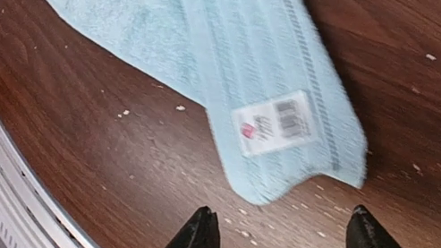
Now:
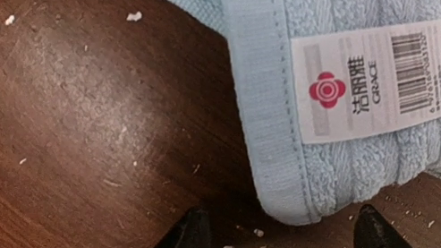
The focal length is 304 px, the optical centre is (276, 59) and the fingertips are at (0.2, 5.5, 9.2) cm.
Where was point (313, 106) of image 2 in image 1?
[243, 138]
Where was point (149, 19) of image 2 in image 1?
[186, 108]
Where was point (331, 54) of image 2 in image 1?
[248, 115]
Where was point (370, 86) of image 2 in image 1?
[267, 128]
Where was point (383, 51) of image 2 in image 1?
[272, 112]
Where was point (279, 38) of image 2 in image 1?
[226, 109]
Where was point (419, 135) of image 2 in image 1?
[299, 151]
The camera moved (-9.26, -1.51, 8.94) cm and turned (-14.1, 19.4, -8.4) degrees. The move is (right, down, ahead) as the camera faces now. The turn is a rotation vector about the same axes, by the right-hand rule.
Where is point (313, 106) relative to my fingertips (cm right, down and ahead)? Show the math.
Same point in image 1: (243, 138)
Lens distortion: small
With the camera's turn undone = (243, 138) rotated by (14.1, -19.4, 8.4) degrees = (126, 51)
Parallax in x = 126 − 313 = -187 px
Pixels from centre = 126 − 276 = -150 px
Depth = (focal length × move right − pixels from centre × move ahead) / parallax = (304 × (-9.26) − (-150) × 8.94) / (-187) = (-2815.04 − (-1341)) / (-187) = -1474.04 / (-187) = 7.9 cm
Right of the camera = (x − centre x) × depth / focal length = (313 − 276) × 7.9 / 304 = 1.0 cm
Down from the camera = (y − centre y) × depth / focal length = (106 − 59) × 7.9 / 304 = 1.2 cm
Offset = (right, down, depth) − fingertips = (1.0, 1.2, 7.9) − (0.2, 5.5, 9.2) = (0.8, -4.3, -1.3) cm
Between the fingers? no
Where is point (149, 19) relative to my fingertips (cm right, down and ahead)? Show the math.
Same point in image 1: (186, 108)
Lens distortion: large, but it mostly cancels out here
With the camera's turn undone = (186, 108) rotated by (14.1, -19.4, 8.4) degrees = (55, 10)
Parallax in x = 55 − 149 = -94 px
Pixels from centre = 55 − 276 = -221 px
Depth = (focal length × move right − pixels from centre × move ahead) / parallax = (304 × (-9.26) − (-221) × 8.94) / (-94) = (-2815.04 − (-1975.74)) / (-94) = -839.3 / (-94) = 8.9 cm
Right of the camera ≈ -4.0 cm
Down from the camera ≈ -1.3 cm
Offset = (right, down, depth) − fingertips = (-4.0, -1.3, 8.9) − (0.2, 5.5, 9.2) = (-4.2, -6.8, -0.3) cm
Between the fingers? no
